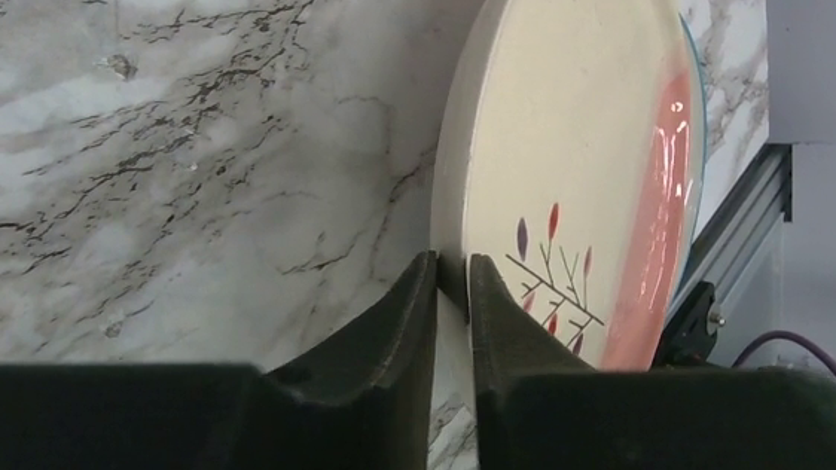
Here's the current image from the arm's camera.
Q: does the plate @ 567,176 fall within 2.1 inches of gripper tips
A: no
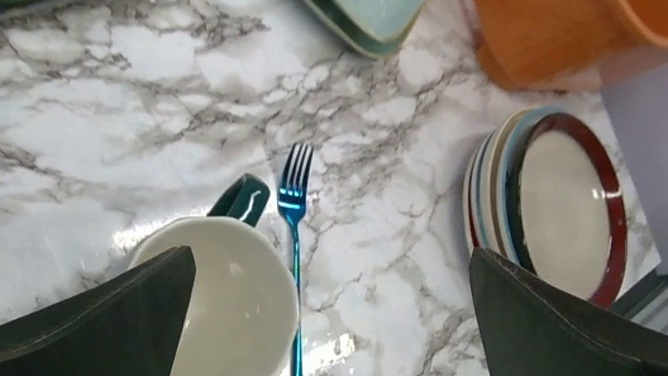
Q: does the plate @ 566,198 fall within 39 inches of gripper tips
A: yes
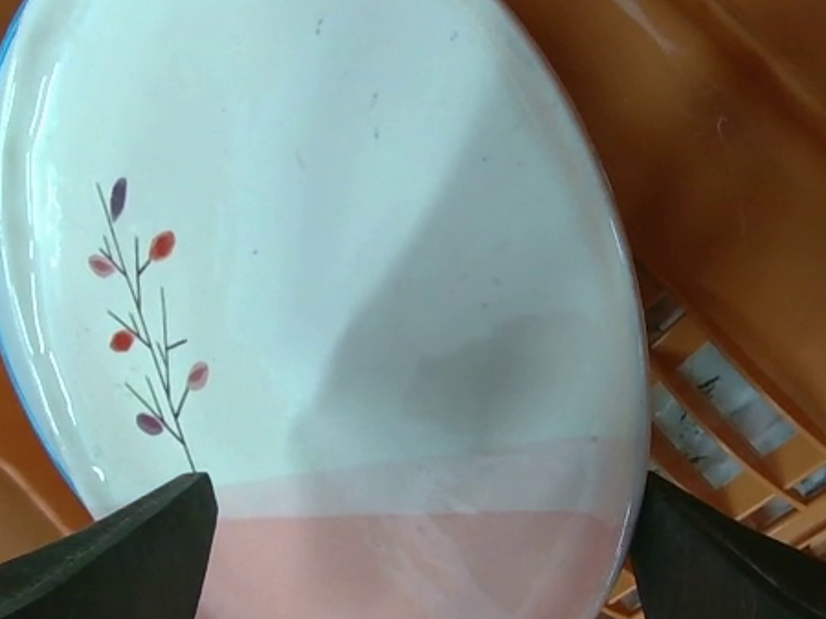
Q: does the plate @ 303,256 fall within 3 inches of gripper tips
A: yes
